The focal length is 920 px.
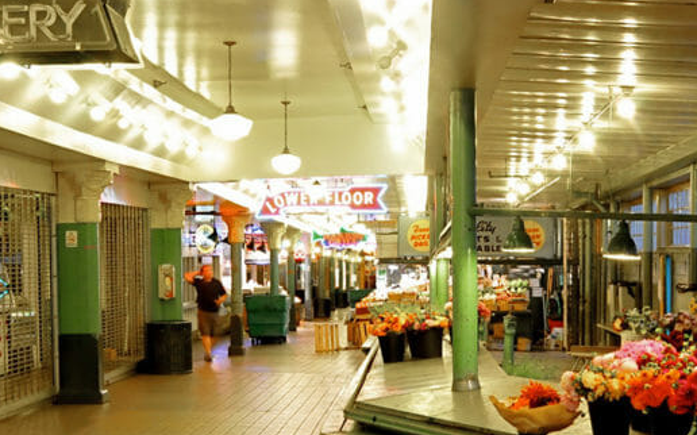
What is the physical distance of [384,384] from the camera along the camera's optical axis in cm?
779

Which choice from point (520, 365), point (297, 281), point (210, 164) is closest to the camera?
point (520, 365)

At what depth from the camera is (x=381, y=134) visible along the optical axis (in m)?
14.2

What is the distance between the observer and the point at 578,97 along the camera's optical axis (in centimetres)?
884

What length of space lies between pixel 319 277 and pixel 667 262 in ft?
70.7

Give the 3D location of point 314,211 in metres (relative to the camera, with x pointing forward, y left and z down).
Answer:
(18.17, 0.63, -0.10)

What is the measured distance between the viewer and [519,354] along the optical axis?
14.6 meters

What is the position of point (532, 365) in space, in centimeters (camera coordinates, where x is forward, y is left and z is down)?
(912, -186, 150)

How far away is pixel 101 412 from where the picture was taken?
1151 centimetres

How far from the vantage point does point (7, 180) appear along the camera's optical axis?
11.3m

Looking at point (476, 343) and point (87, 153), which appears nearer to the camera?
point (476, 343)

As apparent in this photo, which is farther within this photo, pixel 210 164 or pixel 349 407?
pixel 210 164

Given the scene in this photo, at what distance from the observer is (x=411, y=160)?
13987 mm

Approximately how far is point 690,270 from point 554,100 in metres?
4.50

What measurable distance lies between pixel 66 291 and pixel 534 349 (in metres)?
9.04

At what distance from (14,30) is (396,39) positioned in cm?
295

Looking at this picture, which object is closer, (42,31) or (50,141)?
(42,31)

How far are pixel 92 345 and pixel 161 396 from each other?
4.01 feet

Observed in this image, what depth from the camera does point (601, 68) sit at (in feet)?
24.8

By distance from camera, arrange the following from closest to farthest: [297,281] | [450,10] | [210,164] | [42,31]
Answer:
[42,31] < [450,10] < [210,164] < [297,281]

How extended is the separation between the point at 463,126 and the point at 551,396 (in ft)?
8.13

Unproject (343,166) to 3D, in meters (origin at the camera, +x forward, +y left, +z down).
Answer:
(14.16, 0.04, -0.75)

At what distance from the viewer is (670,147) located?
1204 cm
